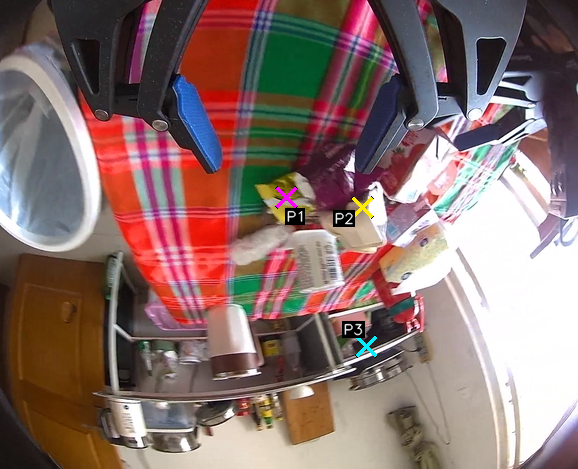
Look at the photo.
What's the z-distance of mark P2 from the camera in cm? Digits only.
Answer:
13.8
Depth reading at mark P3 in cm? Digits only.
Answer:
112.1
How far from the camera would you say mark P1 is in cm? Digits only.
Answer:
18.4
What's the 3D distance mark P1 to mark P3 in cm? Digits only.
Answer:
127.6
